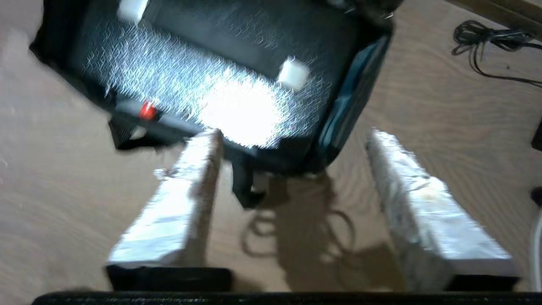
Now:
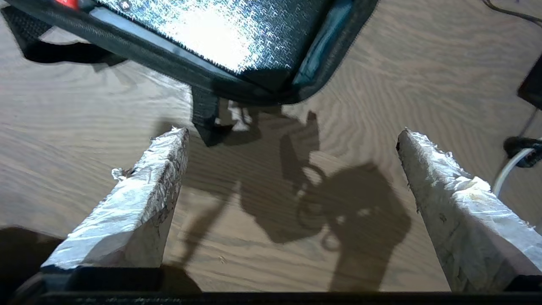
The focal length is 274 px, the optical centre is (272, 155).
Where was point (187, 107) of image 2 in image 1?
[227, 178]
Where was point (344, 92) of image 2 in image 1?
[361, 156]
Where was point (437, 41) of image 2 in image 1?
[440, 107]
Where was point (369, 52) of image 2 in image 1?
[379, 121]
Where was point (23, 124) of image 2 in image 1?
[100, 198]
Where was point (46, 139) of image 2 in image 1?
[115, 209]
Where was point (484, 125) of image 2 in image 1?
[503, 177]
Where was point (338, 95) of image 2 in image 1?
[356, 159]
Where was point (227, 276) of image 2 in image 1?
out of view
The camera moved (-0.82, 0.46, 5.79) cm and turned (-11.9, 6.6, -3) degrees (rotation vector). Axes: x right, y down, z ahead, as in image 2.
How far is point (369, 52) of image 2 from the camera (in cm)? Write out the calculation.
In image 1: (379, 121)
Lens distortion: small
Corrected for the turn = (379, 121) rotated by (11.9, -6.6, 3) degrees = (351, 68)
Parallax in x = 351 - 369 = -18 px
Pixels from centre = 351 - 272 = 79 px
Depth = (focal length · move right - pixels from centre · move ahead) / parallax = (274 · (-0.82) - 79 · 5.79) / (-18) = (-224.68 - 457.41) / (-18) = -682.09 / (-18) = 37.9 cm
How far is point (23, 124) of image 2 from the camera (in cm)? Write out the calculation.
In image 1: (100, 198)
Lens distortion: small
Corrected for the turn = (100, 198) rotated by (11.9, -6.6, 3) degrees = (53, 131)
Parallax in x = 53 - 23 = 30 px
Pixels from centre = 53 - 272 = -219 px
Depth = (focal length · move right - pixels from centre · move ahead) / parallax = (274 · (-0.82) - (-219) · 5.79) / 30 = (-224.68 - (-1268.01)) / 30 = 1043.33 / 30 = 34.8 cm
